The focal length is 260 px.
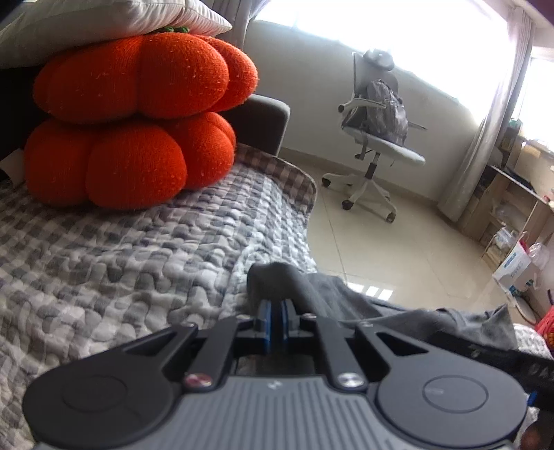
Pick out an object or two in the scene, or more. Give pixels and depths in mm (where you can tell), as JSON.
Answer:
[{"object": "grey garment", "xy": [409, 318]}, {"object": "checked quilt", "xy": [139, 249], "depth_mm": 226}]

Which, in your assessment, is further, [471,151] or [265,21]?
[471,151]

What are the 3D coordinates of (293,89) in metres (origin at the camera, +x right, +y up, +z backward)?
(0.148, 1.173, -1.713)

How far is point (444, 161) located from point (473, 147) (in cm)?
33.9

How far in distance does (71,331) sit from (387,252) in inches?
51.49

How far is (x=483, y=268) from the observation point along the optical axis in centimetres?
147.3

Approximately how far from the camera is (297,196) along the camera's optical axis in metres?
0.551

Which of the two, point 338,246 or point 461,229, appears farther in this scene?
point 461,229

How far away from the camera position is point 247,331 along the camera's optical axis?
3.79 inches

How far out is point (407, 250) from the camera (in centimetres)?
131.2

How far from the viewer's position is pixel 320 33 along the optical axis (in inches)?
57.69

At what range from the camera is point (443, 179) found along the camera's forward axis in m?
2.019

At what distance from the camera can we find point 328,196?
1.581 m

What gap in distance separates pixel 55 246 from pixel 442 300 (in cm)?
132.5

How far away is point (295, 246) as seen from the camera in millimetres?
403

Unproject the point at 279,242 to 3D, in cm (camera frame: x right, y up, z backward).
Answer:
(0.7, 0.3, -36.7)

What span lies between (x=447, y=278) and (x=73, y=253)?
152.9 centimetres

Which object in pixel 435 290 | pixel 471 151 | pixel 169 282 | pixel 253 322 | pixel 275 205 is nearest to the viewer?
pixel 253 322
